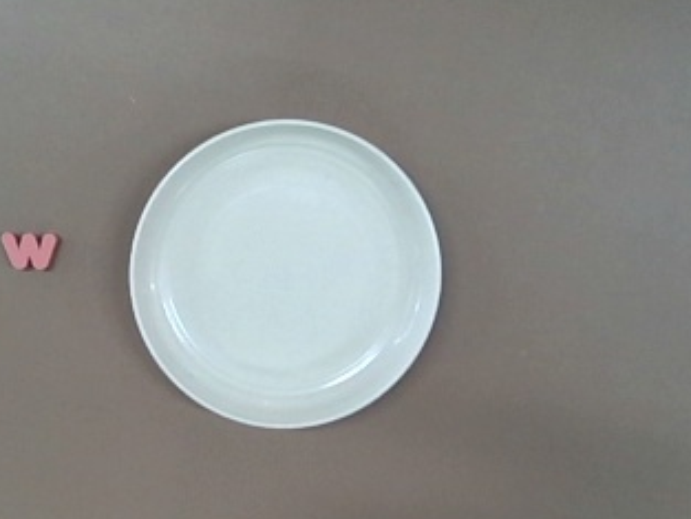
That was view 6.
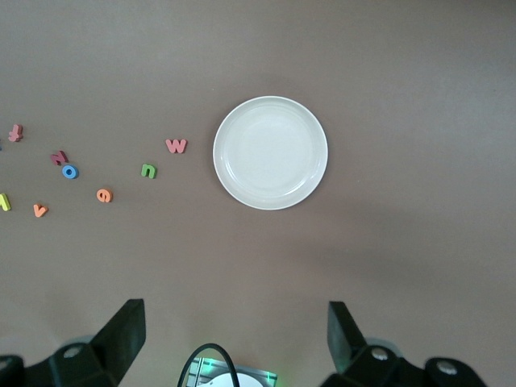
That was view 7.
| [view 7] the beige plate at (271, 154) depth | 562 millimetres |
